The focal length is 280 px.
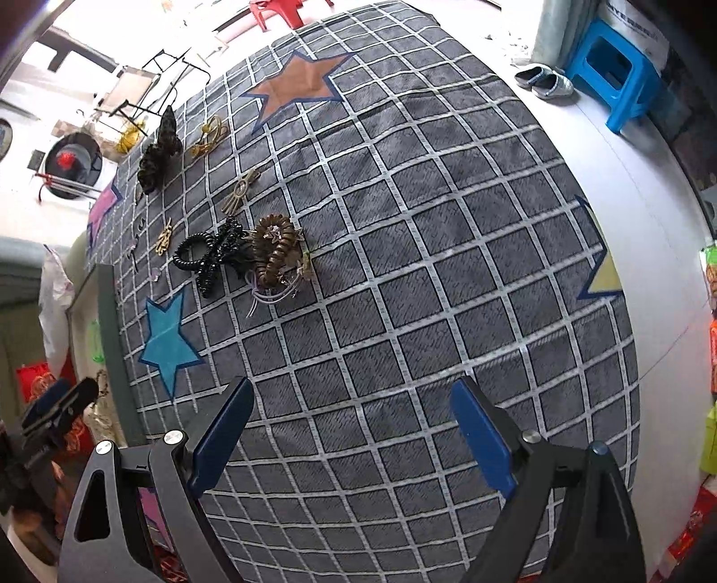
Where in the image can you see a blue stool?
[623,72]

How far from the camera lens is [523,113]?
171 mm

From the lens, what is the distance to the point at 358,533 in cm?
19.1

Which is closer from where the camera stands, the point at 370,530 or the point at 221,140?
the point at 370,530

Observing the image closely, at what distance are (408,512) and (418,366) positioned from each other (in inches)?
5.16

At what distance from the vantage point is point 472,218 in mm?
184

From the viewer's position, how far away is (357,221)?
20.9 cm

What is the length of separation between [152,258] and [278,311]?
0.713ft

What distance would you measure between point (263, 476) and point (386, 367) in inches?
6.51

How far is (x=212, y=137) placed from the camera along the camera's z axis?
0.273m

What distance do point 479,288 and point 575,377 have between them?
107mm

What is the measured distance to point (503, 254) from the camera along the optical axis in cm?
17.6

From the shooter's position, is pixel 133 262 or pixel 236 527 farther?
pixel 133 262

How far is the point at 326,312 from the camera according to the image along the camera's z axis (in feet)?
0.695

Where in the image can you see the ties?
[273,258]

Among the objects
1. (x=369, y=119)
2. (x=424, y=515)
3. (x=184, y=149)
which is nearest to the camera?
(x=424, y=515)

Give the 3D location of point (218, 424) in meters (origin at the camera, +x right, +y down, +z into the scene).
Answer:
(-0.044, 0.039, 0.078)

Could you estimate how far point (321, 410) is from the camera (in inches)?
8.20

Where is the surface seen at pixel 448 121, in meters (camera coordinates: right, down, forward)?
(0.085, -0.162, 0.192)
